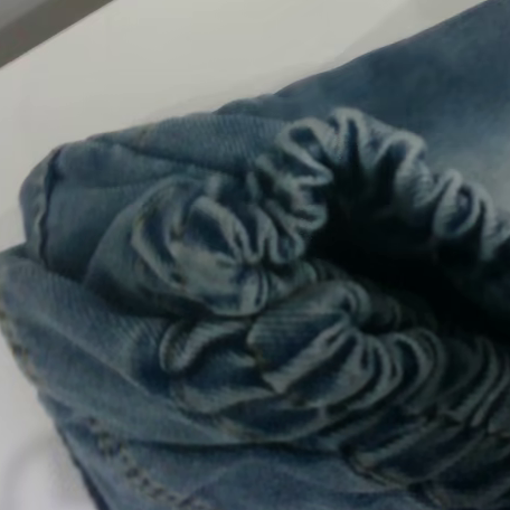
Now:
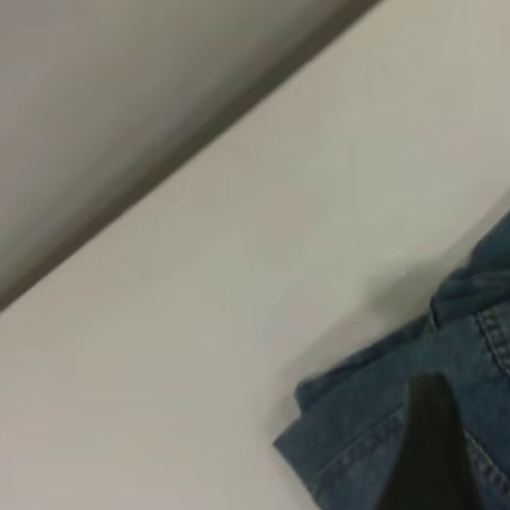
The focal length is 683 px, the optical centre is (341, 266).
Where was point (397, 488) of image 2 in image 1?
on the gripper
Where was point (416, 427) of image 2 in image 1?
on the gripper
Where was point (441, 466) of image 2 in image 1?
on the gripper
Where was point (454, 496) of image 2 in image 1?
on the gripper
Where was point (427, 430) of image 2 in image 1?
on the gripper
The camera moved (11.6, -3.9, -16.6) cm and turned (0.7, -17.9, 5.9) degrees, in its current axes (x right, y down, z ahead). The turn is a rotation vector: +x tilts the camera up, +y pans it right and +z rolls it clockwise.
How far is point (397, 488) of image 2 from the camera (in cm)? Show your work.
In image 1: it moves with the camera, so can't triangulate
Depth ≈ 8.9 cm
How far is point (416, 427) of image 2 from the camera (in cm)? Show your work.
In image 1: it moves with the camera, so can't triangulate
Depth ≈ 10.4 cm
